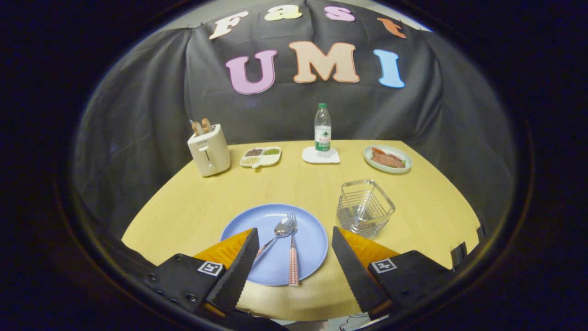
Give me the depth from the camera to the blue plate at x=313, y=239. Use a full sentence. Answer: Measured from the camera, the blue plate at x=313, y=239 is 257 mm away.
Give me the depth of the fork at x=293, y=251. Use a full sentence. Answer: Measured from the camera, the fork at x=293, y=251 is 235 mm away.
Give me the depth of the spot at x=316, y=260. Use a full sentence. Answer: Measured from the camera, the spot at x=316, y=260 is 212 mm away.
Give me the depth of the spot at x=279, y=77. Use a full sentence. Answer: Measured from the camera, the spot at x=279, y=77 is 608 mm away.
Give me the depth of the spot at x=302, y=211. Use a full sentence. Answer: Measured from the camera, the spot at x=302, y=211 is 305 mm away.
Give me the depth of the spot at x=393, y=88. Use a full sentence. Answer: Measured from the camera, the spot at x=393, y=88 is 570 mm away.
